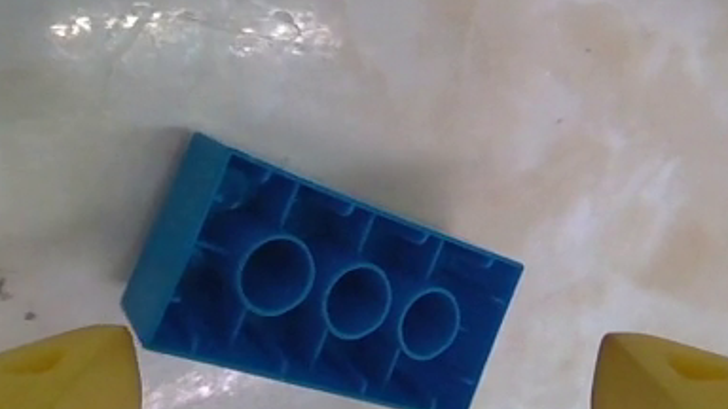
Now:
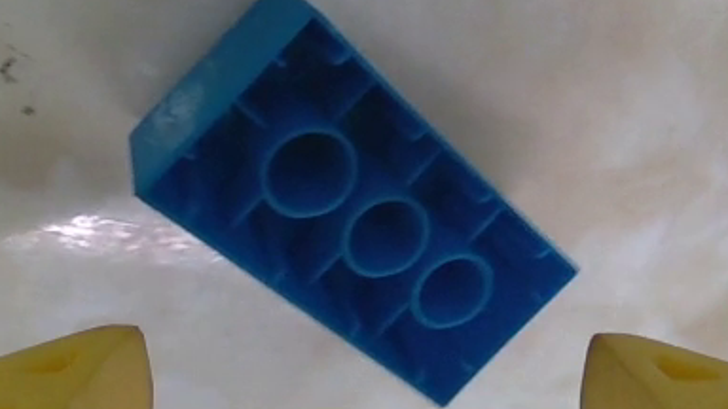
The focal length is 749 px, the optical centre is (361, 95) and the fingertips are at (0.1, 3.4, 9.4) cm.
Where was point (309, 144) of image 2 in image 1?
[268, 252]
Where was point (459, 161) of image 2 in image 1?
[391, 218]
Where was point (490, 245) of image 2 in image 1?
[446, 273]
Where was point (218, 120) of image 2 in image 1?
[189, 261]
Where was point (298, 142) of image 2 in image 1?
[258, 254]
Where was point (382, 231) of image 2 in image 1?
[353, 298]
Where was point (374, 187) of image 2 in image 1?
[333, 264]
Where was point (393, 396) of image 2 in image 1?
out of view
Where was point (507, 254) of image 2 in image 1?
[463, 275]
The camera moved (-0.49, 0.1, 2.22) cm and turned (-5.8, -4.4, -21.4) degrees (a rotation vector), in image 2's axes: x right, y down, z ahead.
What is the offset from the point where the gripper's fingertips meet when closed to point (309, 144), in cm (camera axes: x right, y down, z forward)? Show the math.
Same point in image 1: (268, 252)
Lens distortion: small, but the shift is too small to rely on once the turn is undone
Estimated depth ≈ 10.1 cm
Right of the camera = (x − centre x) × depth ÷ focal length = (309 − 361) × 10.1 ÷ 749 = -0.7 cm
Down from the camera = (y − centre y) × depth ÷ focal length = (144 − 95) × 10.1 ÷ 749 = 0.7 cm
Offset = (right, down, depth) − fingertips = (-0.7, 0.7, 10.1) − (0.1, 3.4, 9.4) = (-0.8, -2.7, 0.7) cm
Between the fingers? no
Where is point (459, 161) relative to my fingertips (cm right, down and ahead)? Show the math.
Same point in image 1: (391, 218)
Lens distortion: small
With the camera's turn undone = (391, 218) rotated by (5.8, 4.4, 21.4) degrees = (414, 156)
Parallax in x = 414 − 459 = -45 px
Pixels from centre = 414 − 361 = 53 px
Depth = (focal length × move right − pixels from centre × move ahead) ÷ parallax = (749 × (-0.49) − 53 × 2.22) ÷ (-45) = (-367.01 − 117.66) ÷ (-45) = -484.67 ÷ (-45) = 10.8 cm
Right of the camera = (x − centre x) × depth ÷ focal length = (459 − 361) × 10.8 ÷ 749 = 1.4 cm
Down from the camera = (y − centre y) × depth ÷ focal length = (161 − 95) × 10.8 ÷ 749 = 1.0 cm
Offset = (right, down, depth) − fingertips = (1.4, 1.0, 10.8) − (0.1, 3.4, 9.4) = (1.3, -2.4, 1.4) cm
Between the fingers? no
